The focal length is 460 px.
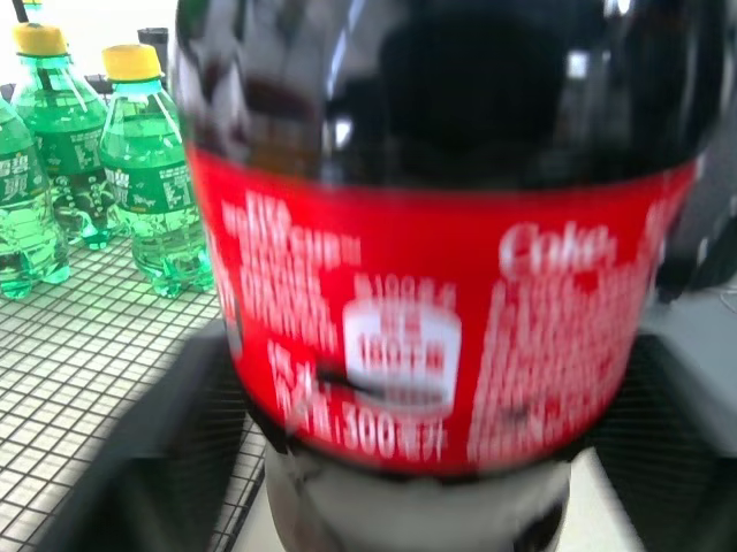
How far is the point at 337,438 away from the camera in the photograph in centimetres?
6.2

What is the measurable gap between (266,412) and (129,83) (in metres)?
0.252

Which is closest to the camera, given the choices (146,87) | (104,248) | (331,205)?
(331,205)

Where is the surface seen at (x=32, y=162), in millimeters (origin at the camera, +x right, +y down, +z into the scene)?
(-207, -71, 278)

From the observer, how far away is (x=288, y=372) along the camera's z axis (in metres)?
0.061

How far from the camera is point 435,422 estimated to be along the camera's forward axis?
2.33 inches

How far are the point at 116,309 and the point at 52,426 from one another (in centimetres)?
9.4

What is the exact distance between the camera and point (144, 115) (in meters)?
0.255

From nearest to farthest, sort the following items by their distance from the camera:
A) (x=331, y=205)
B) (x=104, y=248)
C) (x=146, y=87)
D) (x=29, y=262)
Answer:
(x=331, y=205)
(x=146, y=87)
(x=29, y=262)
(x=104, y=248)

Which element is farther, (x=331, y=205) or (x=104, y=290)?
(x=104, y=290)

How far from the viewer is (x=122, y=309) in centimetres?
31.2

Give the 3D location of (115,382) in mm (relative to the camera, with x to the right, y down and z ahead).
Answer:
(-146, 61, 261)

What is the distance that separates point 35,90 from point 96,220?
9.5 cm

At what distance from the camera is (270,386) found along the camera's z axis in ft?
0.207

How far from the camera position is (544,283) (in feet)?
0.182

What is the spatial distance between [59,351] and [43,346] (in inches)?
0.46

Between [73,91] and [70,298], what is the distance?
146 millimetres

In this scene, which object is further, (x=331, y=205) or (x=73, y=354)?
(x=73, y=354)

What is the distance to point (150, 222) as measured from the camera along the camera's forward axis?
28.1 centimetres

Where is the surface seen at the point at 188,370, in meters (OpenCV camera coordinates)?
(-0.026, 0.014, 0.067)

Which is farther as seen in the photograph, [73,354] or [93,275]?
[93,275]

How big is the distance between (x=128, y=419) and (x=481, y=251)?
5.2 centimetres

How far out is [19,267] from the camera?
0.303 m
